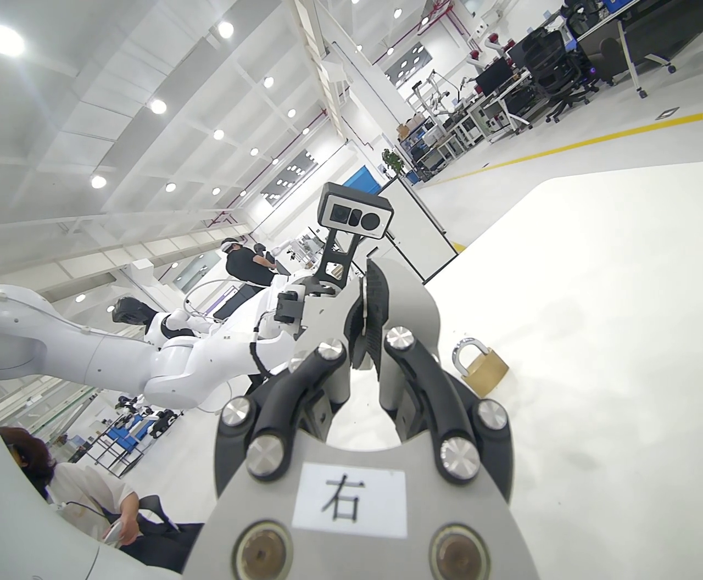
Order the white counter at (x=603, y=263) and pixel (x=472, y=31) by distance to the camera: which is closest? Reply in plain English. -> Depth-wise, of the white counter at (x=603, y=263) and pixel (x=472, y=31), the nearer is the white counter at (x=603, y=263).
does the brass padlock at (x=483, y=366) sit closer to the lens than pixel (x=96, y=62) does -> Yes
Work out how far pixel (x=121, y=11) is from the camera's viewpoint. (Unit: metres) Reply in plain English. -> In this image, the depth of pixel (x=121, y=11) is roughly 2.009 m.
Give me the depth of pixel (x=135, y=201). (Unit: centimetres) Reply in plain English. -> Measured from the camera, pixel (x=135, y=201) is 401.6 cm away.
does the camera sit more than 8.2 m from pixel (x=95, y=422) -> No
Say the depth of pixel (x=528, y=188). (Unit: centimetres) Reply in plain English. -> The estimated depth of pixel (x=528, y=188) from the camera is 234.5 cm.
